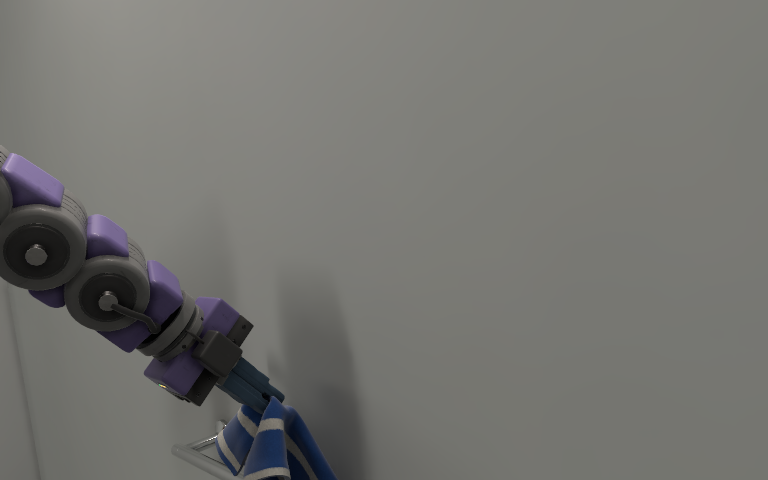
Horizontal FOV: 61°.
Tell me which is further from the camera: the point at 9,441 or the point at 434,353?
the point at 9,441

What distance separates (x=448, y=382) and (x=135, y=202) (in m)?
0.687

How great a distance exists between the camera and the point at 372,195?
2.042 feet

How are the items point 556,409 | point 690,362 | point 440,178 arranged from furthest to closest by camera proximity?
1. point 440,178
2. point 556,409
3. point 690,362

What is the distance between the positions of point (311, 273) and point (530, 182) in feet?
1.010

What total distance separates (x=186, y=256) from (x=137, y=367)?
0.333 m

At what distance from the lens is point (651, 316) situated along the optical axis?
43.2 cm

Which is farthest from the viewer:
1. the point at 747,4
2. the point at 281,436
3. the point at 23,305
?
the point at 23,305

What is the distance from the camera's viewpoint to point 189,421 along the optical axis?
1.025 meters

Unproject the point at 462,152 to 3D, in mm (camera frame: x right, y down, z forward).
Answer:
(64, -71, 532)

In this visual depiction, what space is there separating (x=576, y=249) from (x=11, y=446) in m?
1.894

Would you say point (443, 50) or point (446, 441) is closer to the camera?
point (443, 50)

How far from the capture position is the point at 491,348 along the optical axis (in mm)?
540

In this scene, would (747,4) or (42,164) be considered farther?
(42,164)

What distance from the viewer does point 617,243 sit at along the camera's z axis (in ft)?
1.452

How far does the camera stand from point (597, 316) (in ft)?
1.516

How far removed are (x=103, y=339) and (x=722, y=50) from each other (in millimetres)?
1209

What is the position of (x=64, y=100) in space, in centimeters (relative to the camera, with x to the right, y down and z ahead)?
(-60.8, -26.5, 124.2)

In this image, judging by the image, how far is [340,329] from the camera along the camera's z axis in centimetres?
69.2

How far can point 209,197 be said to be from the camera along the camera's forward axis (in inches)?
34.12

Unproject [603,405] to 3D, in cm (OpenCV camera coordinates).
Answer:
(15.8, 11.9, 46.9)

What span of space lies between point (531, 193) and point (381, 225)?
0.174 metres

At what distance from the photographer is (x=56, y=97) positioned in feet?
4.183
